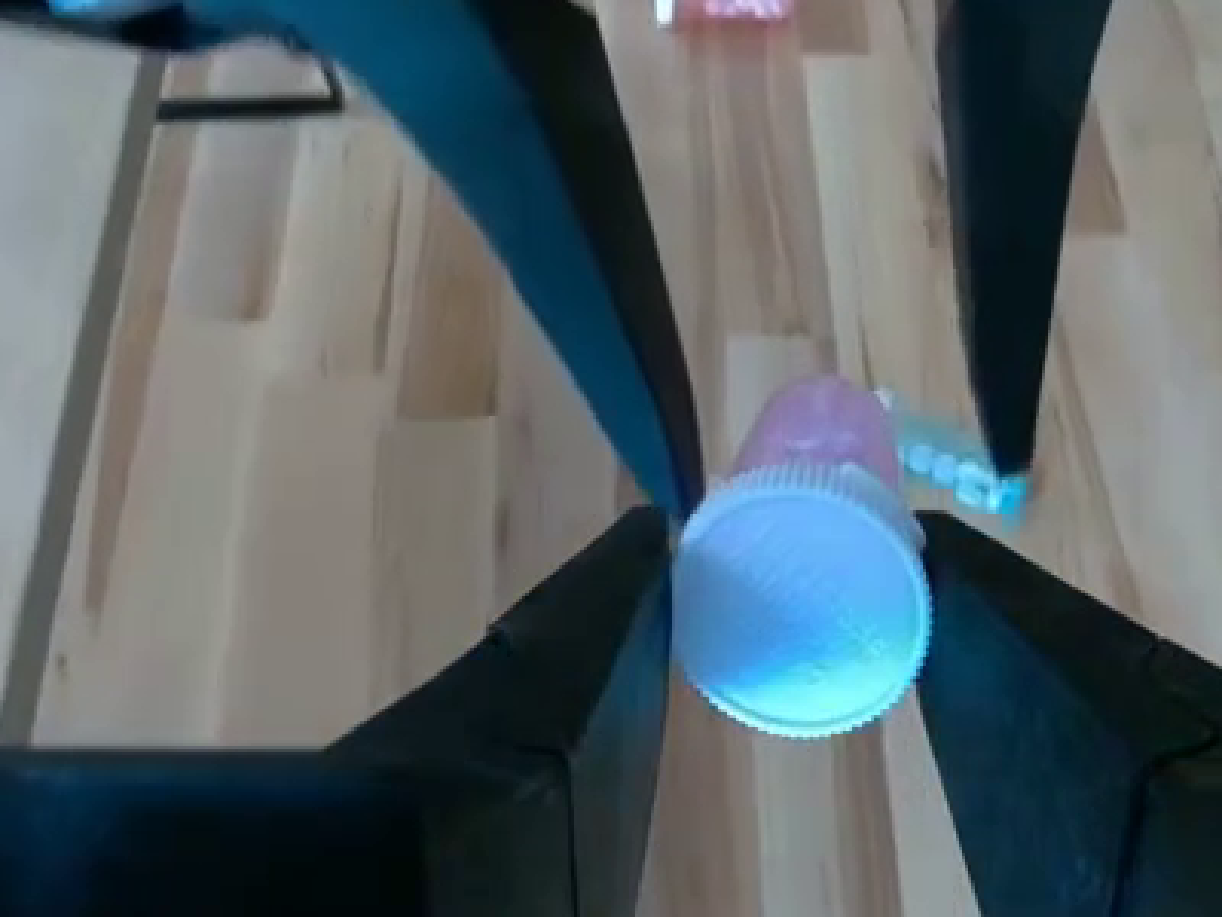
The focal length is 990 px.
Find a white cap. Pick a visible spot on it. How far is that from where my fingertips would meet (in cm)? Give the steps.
Where the fingertips would meet: pixel (806, 560), depth ≈ 11.0 cm
White cap: pixel (801, 576), depth ≈ 9.1 cm
Forward = object depth - fingertip depth = 9.1 - 11.0 = -1.9 cm
Right of the fingertips ≈ -0.2 cm
Down from the fingertips ≈ -0.2 cm
Distance = sqrt(forward^2 + right^2 + down^2) = sqrt((-1.9)^2 + (-0.2)^2 + (-0.2)^2) = 1.9 cm
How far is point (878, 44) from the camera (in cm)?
45.7
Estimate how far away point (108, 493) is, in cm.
35.8
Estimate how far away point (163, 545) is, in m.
0.35
